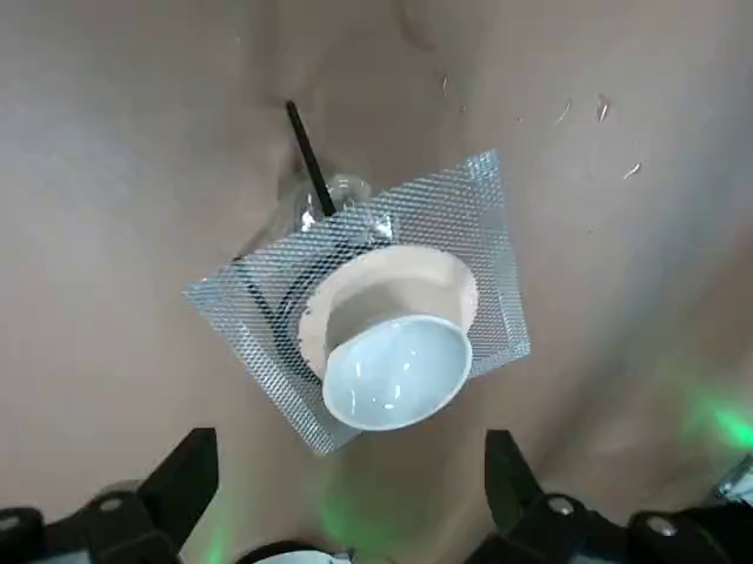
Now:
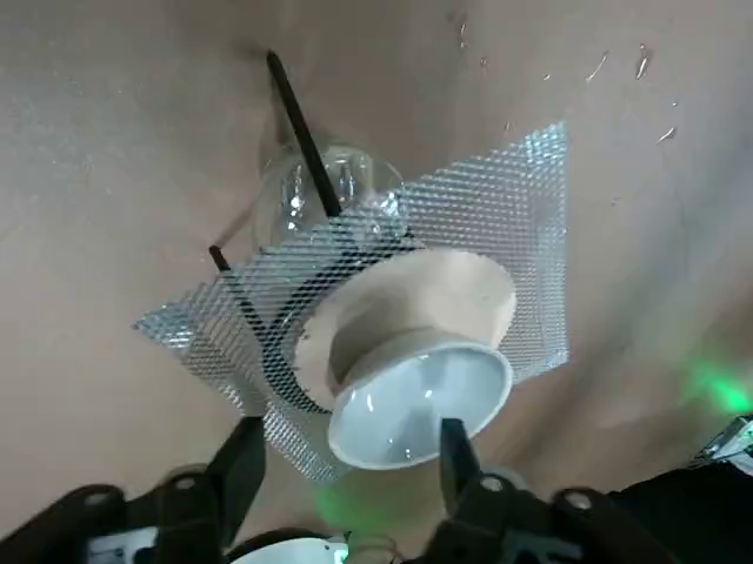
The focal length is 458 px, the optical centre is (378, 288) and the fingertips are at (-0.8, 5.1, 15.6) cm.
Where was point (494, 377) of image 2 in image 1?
[456, 350]
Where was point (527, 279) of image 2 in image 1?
[485, 276]
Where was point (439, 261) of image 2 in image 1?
[410, 254]
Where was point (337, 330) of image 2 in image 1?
[332, 309]
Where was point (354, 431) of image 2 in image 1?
[344, 392]
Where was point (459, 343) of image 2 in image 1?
[424, 316]
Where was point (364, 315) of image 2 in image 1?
[354, 297]
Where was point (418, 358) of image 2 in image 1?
[392, 328]
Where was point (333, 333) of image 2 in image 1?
[329, 310]
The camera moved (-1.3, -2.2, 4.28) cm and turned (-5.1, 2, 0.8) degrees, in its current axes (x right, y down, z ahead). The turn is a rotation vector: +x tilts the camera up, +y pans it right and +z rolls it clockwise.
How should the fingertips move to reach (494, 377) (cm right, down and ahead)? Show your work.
Same point in image 1: (456, 350)
Lens distortion: small
Corrected for the turn = (456, 350) rotated by (5.1, -2, -0.8) degrees = (440, 308)
Disparity in y = 308 - 377 = -69 px
Pixels from centre = 308 - 288 = 20 px
Depth = (focal length · move down - pixels from centre · move ahead) / disparity = (458 · (-2.2) - 20 · 4.28) / (-69) = (-1007.6 - 85.6) / (-69) = -1093.2 / (-69) = 15.8 cm
Right of the camera = (x - centre x) · depth / focal length = (494 - 378) · 15.8 / 458 = 4.0 cm
Down from the camera = (y - centre y) · depth / focal length = (377 - 288) · 15.8 / 458 = 3.1 cm
Offset = (right, down, depth) - fingertips = (4.0, 3.1, 15.8) - (-0.8, 5.1, 15.6) = (4.8, -2.0, 0.2) cm
Is that point where the fingertips would close? no
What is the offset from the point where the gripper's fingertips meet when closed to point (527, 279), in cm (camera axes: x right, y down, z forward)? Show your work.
Same point in image 1: (485, 276)
Lens distortion: small
Corrected for the turn = (485, 276) rotated by (5.1, -2, -0.8) degrees = (468, 234)
Disparity in x = 468 - 527 = -59 px
Pixels from centre = 468 - 378 = 90 px
Depth = (focal length · move right - pixels from centre · move ahead) / disparity = (458 · (-1.3) - 90 · 4.28) / (-59) = (-595.4 - 385.2) / (-59) = -980.6 / (-59) = 16.6 cm
Right of the camera = (x - centre x) · depth / focal length = (527 - 378) · 16.6 / 458 = 5.4 cm
Down from the camera = (y - centre y) · depth / focal length = (279 - 288) · 16.6 / 458 = -0.3 cm
Offset = (right, down, depth) - fingertips = (5.4, -0.3, 16.6) - (-0.8, 5.1, 15.6) = (6.2, -5.4, 1.0) cm
Is that point where the fingertips would close? no
